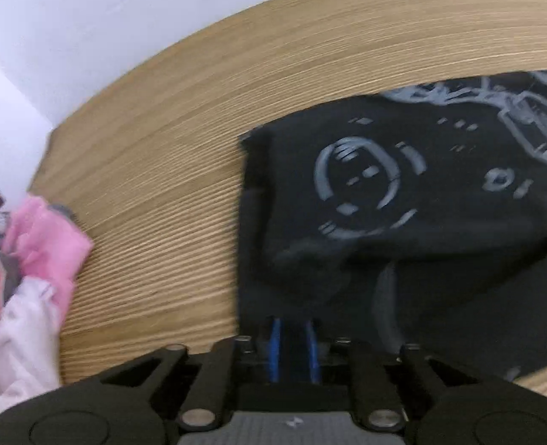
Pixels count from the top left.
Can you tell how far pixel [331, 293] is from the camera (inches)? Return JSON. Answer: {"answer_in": 7.3}
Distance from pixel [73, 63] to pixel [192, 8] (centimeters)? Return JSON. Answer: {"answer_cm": 28.1}
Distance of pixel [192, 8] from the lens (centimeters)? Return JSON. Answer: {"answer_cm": 48.9}
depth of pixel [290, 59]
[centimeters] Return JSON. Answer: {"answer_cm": 34.7}
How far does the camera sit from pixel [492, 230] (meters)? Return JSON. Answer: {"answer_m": 0.169}
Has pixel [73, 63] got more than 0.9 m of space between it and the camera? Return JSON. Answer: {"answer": false}
